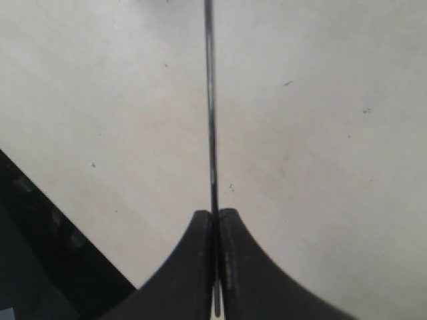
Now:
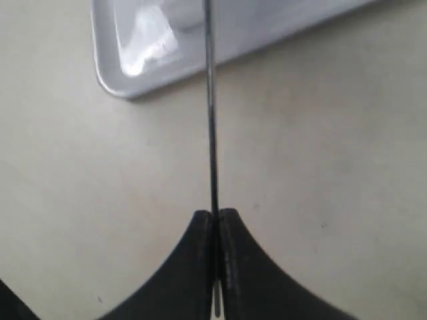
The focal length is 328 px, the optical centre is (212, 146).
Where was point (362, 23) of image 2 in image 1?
out of view
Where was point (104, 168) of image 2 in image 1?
[114, 28]
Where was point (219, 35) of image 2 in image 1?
out of view
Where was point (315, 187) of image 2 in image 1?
[371, 69]
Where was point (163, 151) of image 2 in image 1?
[186, 12]
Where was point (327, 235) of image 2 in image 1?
[372, 127]
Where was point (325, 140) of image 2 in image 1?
[399, 10]
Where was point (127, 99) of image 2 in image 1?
out of view
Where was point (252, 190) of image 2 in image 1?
[290, 68]
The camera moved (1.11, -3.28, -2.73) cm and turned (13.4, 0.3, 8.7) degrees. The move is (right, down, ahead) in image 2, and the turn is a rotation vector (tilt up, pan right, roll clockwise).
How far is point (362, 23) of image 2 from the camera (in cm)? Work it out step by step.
Match in image 1: out of view, so can't triangulate
Depth ≈ 18.4 cm
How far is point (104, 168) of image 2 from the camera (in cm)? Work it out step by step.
Match in image 1: (114, 28)
Lens distortion: small
With the camera's turn undone = (114, 28) rotated by (-13.4, -0.3, -8.7) degrees = (107, 124)
Shift in y = 124 − 168 = -44 px
Pixels from centre = 124 − 146 = -22 px
Depth = (focal length × move down − pixels from centre × move ahead) / shift = (328 × (-3.28) − (-22) × (-2.73)) / (-44) = (-1075.84 − 60.06) / (-44) = -1135.9 / (-44) = 25.8 cm
